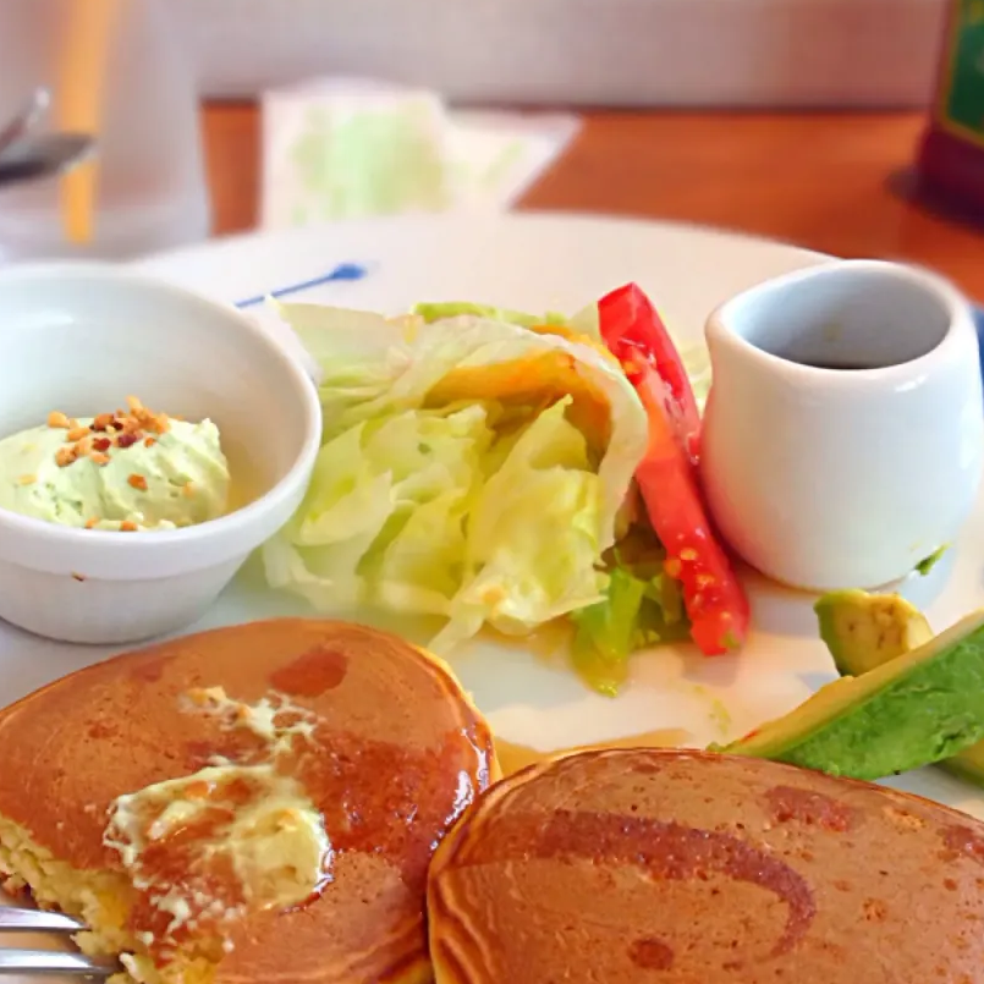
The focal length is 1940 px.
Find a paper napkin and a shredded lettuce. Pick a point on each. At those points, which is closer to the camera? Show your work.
Paper napkin: pixel (396, 152), depth ≈ 54.0 cm
Shredded lettuce: pixel (458, 472), depth ≈ 39.6 cm
Compare the depths: 39.6 < 54.0
Closer: shredded lettuce
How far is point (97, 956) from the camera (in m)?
0.31
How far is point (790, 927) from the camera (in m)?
0.30
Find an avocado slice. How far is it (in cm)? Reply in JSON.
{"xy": [905, 704], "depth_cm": 33.8}
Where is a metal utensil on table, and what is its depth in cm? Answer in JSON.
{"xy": [28, 161], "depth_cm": 46.6}
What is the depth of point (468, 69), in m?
0.57
